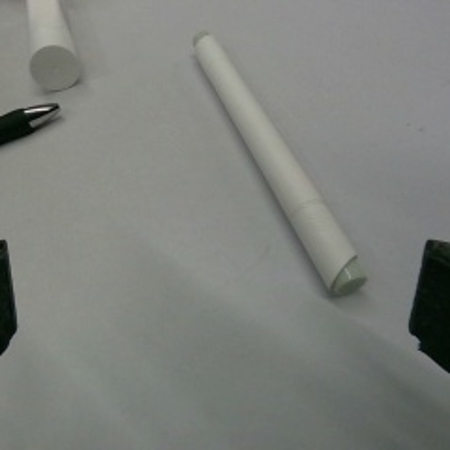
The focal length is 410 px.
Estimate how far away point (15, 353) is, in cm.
13.3
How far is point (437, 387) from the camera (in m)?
0.11
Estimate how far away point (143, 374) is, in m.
0.12
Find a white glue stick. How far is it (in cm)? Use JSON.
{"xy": [332, 254], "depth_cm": 12.2}
